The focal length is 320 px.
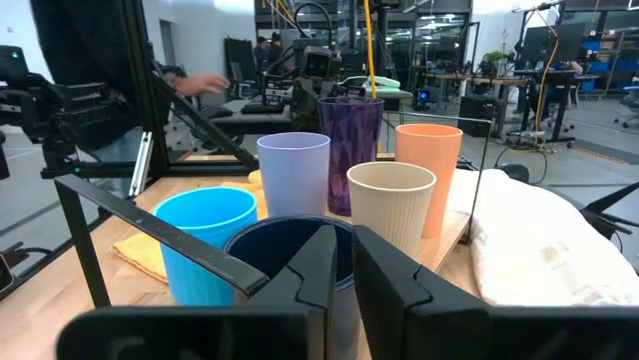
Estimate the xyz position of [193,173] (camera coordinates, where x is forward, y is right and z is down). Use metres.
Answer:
(0.784, -0.302, -0.018)

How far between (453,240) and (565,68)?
13.613ft

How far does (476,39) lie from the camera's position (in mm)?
4701

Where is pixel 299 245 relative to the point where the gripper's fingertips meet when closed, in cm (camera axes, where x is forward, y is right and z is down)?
(16.0, -2.6, 3.5)

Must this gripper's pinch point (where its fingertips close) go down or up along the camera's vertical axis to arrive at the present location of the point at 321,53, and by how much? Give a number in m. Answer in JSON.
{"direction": "up", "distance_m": 0.243}

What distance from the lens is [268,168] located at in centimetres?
32.1

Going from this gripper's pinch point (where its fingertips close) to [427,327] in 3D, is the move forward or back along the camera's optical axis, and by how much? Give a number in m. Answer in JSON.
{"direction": "back", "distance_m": 0.053}

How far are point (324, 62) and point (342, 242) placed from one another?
1.368 feet

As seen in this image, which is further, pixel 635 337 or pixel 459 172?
pixel 459 172

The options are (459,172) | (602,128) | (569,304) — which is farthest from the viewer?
(602,128)

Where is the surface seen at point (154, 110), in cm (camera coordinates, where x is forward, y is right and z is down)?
(69.8, -35.5, -15.3)

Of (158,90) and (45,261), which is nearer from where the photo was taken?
(45,261)

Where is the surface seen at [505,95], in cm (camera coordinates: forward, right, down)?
(380.6, 224.6, -101.7)

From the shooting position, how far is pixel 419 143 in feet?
1.160

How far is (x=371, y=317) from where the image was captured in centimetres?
8.7

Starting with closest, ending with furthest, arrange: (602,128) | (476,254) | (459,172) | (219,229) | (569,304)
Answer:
1. (219,229)
2. (569,304)
3. (476,254)
4. (459,172)
5. (602,128)

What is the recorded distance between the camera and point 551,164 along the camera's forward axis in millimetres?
3294

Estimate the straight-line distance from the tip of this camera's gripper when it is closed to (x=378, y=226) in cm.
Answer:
18.6

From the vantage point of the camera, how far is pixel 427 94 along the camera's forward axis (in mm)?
5080

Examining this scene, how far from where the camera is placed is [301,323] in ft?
0.115

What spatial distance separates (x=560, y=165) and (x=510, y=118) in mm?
1064

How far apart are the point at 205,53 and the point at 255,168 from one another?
4.354 metres

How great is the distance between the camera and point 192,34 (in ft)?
14.471

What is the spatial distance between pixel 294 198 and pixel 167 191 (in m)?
0.461

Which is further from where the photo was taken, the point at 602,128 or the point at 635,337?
the point at 602,128

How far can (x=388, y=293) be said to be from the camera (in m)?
0.074

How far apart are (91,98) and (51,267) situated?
0.558 meters
